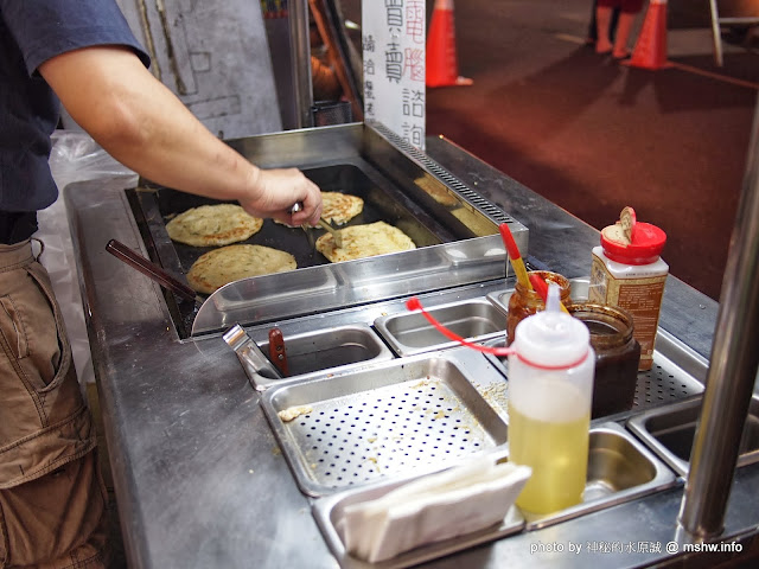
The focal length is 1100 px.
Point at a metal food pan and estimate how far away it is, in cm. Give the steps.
Pixel: (382, 422)
Opposite edges: (275, 434), (491, 408)
Apparent size = √((491 − 275)² + (434 − 408)²) = 218 px
Physical size ≈ 24.6 cm
Depth = focal length × physical size / apparent size = 1100 × 24.6 / 218 = 124.1 cm
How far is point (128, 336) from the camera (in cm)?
140.0
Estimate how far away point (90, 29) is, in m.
1.20
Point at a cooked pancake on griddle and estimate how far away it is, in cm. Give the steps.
Pixel: (236, 266)
Opposite edges: (187, 275), (294, 257)
Apparent size = √((294 − 187)² + (275 − 257)²) = 109 px
Physical size ≈ 16.6 cm
Depth = focal length × physical size / apparent size = 1100 × 16.6 / 109 = 167.5 cm
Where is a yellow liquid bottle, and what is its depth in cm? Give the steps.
Pixel: (552, 408)
Opposite edges: (549, 512), (552, 285)
Apparent size = √((552 − 549)² + (512 − 285)²) = 227 px
Physical size ≈ 21.0 cm
Depth = focal length × physical size / apparent size = 1100 × 21.0 / 227 = 101.8 cm
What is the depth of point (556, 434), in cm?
102.3
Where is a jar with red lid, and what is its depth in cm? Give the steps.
Pixel: (631, 276)
Opposite edges: (623, 210), (646, 369)
Apparent size = √((646 − 623)² + (369 − 210)²) = 161 px
Physical size ≈ 17.9 cm
Depth = focal length × physical size / apparent size = 1100 × 17.9 / 161 = 122.3 cm
